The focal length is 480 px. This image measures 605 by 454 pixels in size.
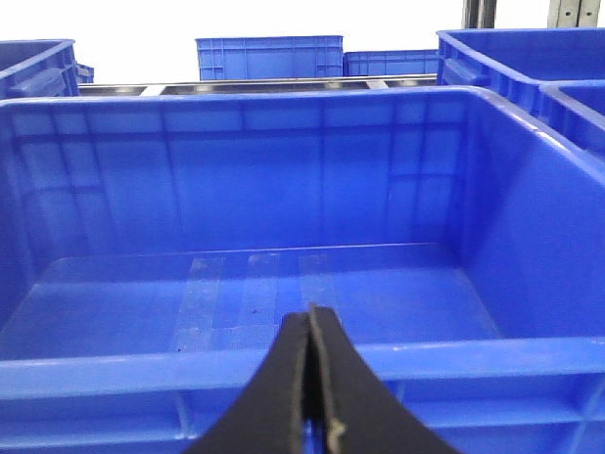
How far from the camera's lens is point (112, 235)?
474mm

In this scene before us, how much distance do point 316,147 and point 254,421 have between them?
38.0 cm

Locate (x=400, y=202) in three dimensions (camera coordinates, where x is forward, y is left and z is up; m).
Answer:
(0.472, -0.096, 0.024)

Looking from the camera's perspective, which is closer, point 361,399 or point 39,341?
point 361,399

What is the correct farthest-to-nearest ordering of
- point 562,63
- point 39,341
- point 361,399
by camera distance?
point 562,63
point 39,341
point 361,399

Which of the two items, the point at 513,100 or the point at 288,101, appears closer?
the point at 288,101

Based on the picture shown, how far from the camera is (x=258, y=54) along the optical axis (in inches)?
57.07

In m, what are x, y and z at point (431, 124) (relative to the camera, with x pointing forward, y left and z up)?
(0.434, -0.116, 0.092)

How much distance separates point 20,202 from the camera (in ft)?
1.410

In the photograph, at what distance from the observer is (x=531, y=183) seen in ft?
1.089

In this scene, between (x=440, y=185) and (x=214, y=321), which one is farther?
(x=440, y=185)

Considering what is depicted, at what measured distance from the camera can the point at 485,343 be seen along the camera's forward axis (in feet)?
0.515

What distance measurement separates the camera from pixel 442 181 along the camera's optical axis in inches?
18.24

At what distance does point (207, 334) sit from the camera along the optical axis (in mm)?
387

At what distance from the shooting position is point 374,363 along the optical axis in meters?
0.150

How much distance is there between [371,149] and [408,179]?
0.163 feet

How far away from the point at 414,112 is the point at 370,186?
7.9 centimetres

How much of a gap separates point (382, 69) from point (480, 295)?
60.91 inches

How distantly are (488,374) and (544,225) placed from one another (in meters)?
0.202

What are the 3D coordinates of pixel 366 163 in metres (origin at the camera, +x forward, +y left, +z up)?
(0.449, -0.060, 0.059)

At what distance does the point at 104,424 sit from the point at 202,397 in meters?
0.034

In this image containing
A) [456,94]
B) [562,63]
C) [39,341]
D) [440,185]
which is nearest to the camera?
[39,341]

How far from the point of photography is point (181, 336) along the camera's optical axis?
38.5 cm
